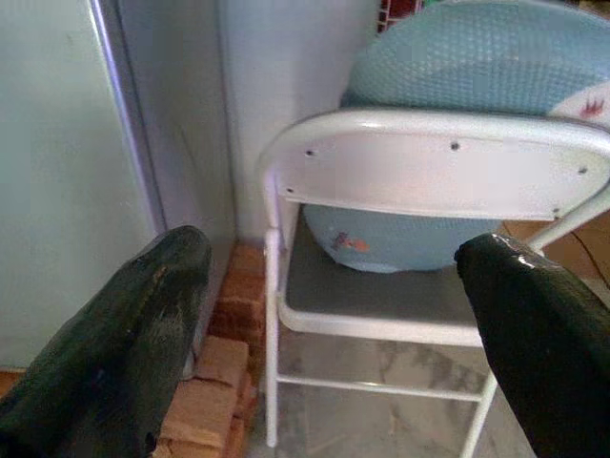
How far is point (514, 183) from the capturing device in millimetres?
440

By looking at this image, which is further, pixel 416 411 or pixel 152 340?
pixel 416 411

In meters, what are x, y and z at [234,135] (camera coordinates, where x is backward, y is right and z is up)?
(-0.904, -0.164, 0.211)

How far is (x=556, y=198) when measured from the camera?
1.502 ft

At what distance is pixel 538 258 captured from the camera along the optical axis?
0.08 metres

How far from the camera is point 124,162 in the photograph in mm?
451

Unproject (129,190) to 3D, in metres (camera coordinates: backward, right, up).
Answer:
(-0.474, -0.217, 0.043)

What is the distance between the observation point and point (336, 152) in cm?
42.4

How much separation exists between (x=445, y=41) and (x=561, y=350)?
347mm

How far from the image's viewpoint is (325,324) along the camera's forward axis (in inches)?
25.06

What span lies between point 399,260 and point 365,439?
0.45 m

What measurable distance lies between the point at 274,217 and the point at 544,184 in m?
0.36

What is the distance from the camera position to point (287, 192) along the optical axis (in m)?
0.52

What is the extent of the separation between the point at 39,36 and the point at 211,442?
0.68 m

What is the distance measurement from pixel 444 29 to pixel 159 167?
376mm

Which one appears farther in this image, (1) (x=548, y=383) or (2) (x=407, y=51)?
(2) (x=407, y=51)

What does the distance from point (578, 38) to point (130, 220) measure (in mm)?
522

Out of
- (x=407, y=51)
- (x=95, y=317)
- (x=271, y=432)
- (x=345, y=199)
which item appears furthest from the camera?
(x=271, y=432)

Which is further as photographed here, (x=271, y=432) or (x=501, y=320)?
(x=271, y=432)

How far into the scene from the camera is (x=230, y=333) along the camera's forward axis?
3.044 feet

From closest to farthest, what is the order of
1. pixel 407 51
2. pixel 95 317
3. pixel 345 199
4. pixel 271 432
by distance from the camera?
pixel 95 317 → pixel 407 51 → pixel 345 199 → pixel 271 432

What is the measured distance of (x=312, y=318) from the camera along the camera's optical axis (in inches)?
24.94

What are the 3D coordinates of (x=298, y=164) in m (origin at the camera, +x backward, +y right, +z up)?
(-0.454, -0.007, 0.071)
